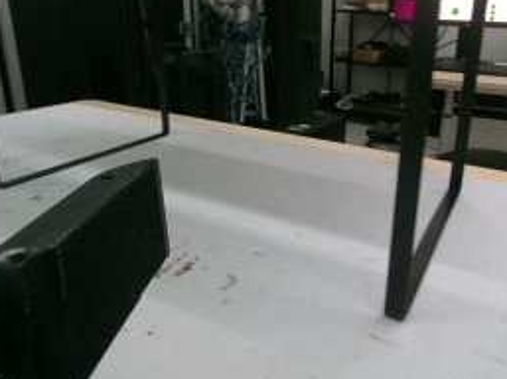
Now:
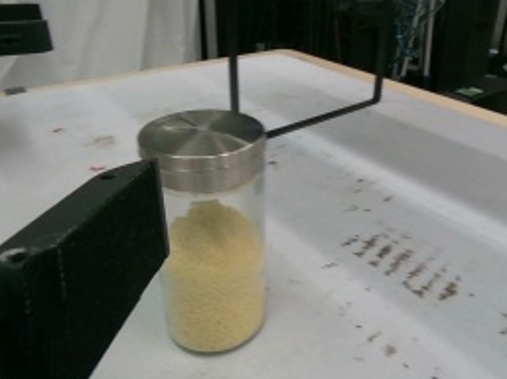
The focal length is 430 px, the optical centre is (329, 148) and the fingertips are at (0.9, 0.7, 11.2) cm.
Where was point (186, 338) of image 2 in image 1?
out of view
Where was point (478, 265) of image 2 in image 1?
[218, 245]
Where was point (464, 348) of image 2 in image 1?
[185, 306]
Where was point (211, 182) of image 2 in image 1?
out of view
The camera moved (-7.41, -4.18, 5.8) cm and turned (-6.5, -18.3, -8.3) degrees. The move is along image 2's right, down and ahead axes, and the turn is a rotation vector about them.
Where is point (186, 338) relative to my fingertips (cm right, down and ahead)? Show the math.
In image 1: out of view, so can't triangulate
Estimated depth ≈ 18.7 cm
Right of the camera = (x - centre x) · depth / focal length = (186 - 329) · 18.7 / 430 = -6.2 cm
Down from the camera = (y - centre y) · depth / focal length = (338 - 148) · 18.7 / 430 = 8.3 cm
From the fingertips = (right, down, depth) - fingertips = (-6.2, 8.3, 18.7) - (0.9, 0.7, 11.2) = (-7.1, 7.6, 7.5) cm
Between the fingers? no
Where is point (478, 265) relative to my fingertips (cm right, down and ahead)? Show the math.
In image 1: (218, 245)
Lens distortion: small
Corrected for the turn = (218, 245) rotated by (6.5, 18.3, 8.3) degrees = (349, 186)
Parallax in x = 349 - 478 = -129 px
Pixels from centre = 349 - 329 = 20 px
Depth = (focal length · move right - pixels from centre · move ahead) / parallax = (430 · (-7.41) - 20 · 5.8) / (-129) = (-3186.3 - 116) / (-129) = -3302.3 / (-129) = 25.6 cm
Right of the camera = (x - centre x) · depth / focal length = (478 - 329) · 25.6 / 430 = 8.9 cm
Down from the camera = (y - centre y) · depth / focal length = (265 - 148) · 25.6 / 430 = 7.0 cm
From the fingertips = (right, down, depth) - fingertips = (8.9, 7.0, 25.6) - (0.9, 0.7, 11.2) = (8.0, 6.3, 14.4) cm
Between the fingers? no
